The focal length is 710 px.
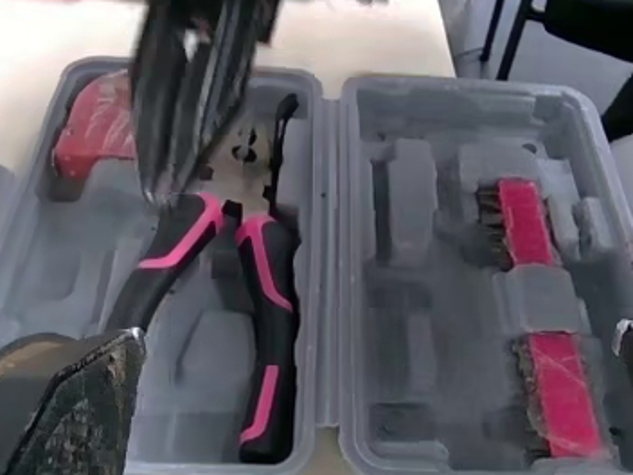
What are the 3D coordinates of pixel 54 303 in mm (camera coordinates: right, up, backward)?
(-93, -23, -251)

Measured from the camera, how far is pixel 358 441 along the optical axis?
0.700 ft

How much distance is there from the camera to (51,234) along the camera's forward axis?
0.271 m

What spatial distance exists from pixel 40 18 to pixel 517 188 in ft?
0.851

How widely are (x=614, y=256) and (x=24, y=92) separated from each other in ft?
0.882

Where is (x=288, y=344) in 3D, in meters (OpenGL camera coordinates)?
(-0.009, -0.036, -0.238)

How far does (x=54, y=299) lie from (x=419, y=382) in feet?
0.432

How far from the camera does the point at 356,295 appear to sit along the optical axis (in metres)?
0.248

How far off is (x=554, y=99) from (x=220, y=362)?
196 millimetres

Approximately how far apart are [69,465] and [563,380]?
0.185 m

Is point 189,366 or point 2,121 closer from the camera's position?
point 189,366

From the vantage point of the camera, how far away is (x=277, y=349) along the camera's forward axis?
0.235m

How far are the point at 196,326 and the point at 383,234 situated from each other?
0.259 feet

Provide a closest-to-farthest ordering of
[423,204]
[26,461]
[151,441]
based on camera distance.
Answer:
[26,461]
[151,441]
[423,204]

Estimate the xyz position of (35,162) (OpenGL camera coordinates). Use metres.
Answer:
(-0.113, 0.030, -0.288)

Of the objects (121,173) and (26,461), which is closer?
(26,461)

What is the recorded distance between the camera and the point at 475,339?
245mm

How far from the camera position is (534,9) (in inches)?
41.40

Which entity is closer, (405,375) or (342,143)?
(405,375)

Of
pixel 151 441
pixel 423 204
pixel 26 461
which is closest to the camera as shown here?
pixel 26 461

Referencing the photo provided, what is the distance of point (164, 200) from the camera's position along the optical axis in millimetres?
217

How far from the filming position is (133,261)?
263mm

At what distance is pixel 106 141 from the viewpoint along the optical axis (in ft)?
0.968
